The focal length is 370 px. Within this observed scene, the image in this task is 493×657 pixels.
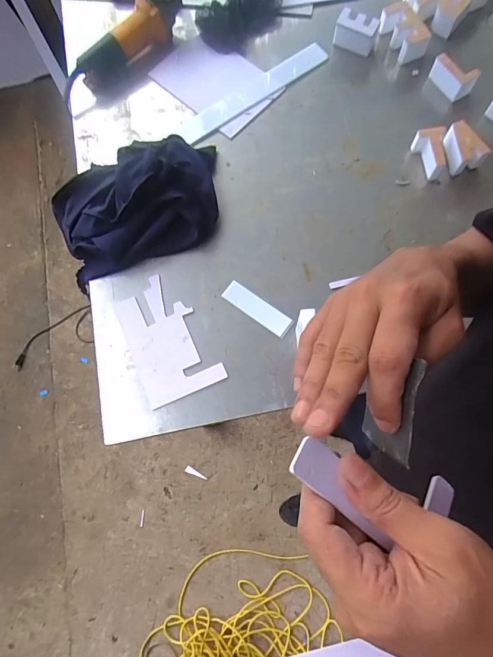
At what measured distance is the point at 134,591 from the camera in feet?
4.139

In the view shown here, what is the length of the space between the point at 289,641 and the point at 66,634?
0.763 m

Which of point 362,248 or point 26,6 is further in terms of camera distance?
point 26,6

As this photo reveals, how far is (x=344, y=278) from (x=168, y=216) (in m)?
0.348

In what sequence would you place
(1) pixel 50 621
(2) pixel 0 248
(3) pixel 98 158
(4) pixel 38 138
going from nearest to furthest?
(3) pixel 98 158, (1) pixel 50 621, (2) pixel 0 248, (4) pixel 38 138

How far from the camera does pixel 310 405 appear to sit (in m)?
0.215

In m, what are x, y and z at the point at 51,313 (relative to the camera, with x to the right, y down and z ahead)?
(-0.820, -0.061, 1.589)

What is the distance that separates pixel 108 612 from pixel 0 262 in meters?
1.501

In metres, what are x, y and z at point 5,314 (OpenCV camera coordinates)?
(-1.033, -0.057, 1.626)

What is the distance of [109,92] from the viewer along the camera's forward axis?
89.4 centimetres

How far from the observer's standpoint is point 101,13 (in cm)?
93.7

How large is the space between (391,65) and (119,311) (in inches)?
32.27

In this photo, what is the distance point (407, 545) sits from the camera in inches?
6.70

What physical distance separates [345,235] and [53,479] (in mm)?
1358

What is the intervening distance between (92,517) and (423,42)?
169.3 cm

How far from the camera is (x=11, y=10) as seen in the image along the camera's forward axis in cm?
180.7

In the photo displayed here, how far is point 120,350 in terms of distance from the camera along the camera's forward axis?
0.676 metres

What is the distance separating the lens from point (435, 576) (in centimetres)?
15.9

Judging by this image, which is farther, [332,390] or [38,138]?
[38,138]

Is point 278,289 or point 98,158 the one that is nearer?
point 278,289

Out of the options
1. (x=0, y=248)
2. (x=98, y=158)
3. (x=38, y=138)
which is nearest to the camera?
(x=98, y=158)

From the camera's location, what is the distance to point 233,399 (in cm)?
63.5

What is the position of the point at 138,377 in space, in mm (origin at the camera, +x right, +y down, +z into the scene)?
(-190, 87, 655)
